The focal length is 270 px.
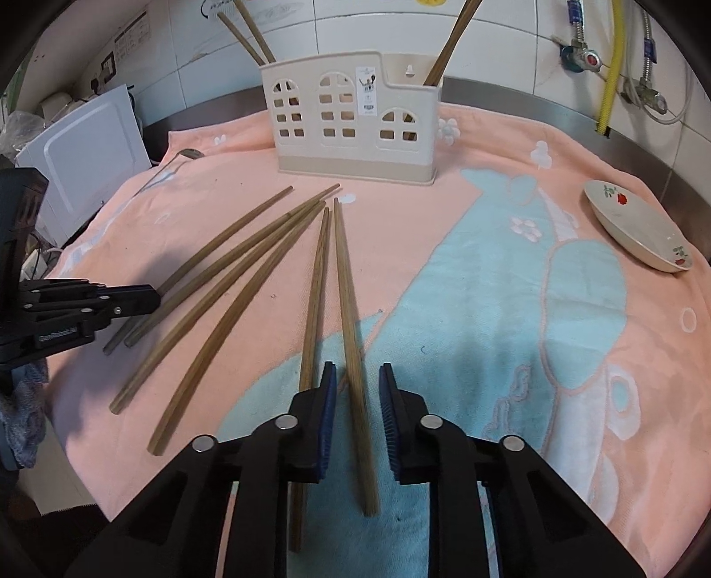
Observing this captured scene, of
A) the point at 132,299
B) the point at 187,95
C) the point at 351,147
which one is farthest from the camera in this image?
the point at 187,95

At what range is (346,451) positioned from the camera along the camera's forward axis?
10.7 cm

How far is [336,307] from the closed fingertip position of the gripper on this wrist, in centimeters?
4.7

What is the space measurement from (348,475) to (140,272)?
24.8cm

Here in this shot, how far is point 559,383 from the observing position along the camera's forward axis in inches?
4.48

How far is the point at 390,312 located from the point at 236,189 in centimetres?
25.3

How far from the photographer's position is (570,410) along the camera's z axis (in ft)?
0.338

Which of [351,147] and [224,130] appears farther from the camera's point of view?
[224,130]

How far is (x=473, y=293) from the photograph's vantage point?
6.29 inches

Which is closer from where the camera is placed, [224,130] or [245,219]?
[245,219]

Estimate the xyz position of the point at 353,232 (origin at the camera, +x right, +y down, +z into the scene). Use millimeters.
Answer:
(-2, -55, 209)

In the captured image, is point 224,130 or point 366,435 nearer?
point 366,435

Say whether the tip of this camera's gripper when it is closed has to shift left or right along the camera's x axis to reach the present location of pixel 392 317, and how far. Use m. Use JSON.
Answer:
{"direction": "right", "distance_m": 0.020}

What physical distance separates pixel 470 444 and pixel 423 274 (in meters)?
0.123

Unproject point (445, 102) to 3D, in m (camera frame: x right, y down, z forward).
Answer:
(0.127, -0.278, 0.291)

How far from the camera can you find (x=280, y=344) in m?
0.145

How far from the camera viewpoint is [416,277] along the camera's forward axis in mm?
173

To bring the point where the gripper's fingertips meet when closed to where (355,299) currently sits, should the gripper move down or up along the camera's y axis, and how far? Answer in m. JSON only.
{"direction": "up", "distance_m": 0.038}

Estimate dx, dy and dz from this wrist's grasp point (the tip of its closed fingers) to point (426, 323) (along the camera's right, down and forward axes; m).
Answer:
(0.039, -0.024, 0.019)

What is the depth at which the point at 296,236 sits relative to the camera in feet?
0.679

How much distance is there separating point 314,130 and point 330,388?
0.861 feet

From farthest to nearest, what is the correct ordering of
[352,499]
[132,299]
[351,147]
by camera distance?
1. [351,147]
2. [132,299]
3. [352,499]

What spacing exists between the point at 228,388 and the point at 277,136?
28.2 centimetres

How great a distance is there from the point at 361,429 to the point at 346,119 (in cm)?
26.4

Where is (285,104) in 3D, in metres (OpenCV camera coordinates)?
(-0.075, -0.215, 0.233)

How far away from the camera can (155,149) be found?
18.49 inches

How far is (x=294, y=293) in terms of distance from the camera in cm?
16.9
